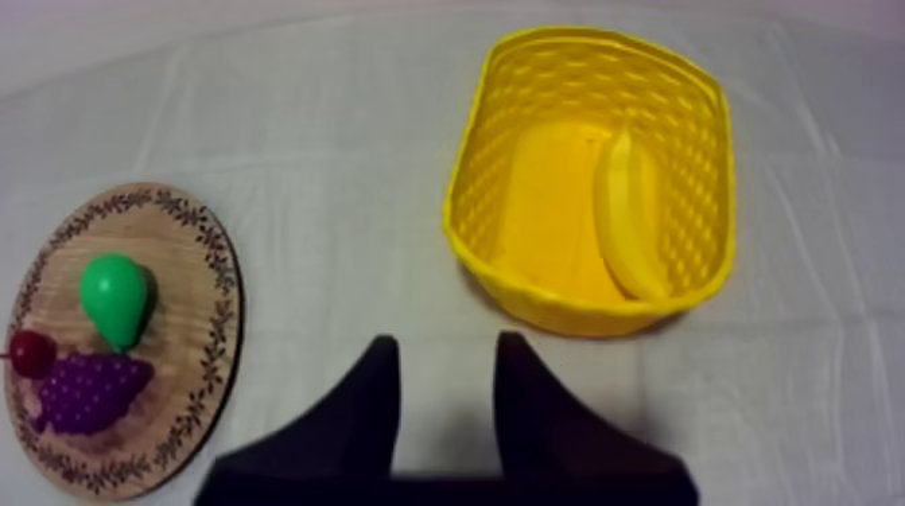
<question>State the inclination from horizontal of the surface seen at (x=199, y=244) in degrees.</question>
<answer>7</answer>
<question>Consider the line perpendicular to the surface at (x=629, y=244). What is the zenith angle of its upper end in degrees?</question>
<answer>4</answer>
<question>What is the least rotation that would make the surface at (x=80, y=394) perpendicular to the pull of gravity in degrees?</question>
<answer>21</answer>
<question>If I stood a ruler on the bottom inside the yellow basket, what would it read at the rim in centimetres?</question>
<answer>10</answer>
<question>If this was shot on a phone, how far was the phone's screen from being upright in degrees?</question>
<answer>65</answer>
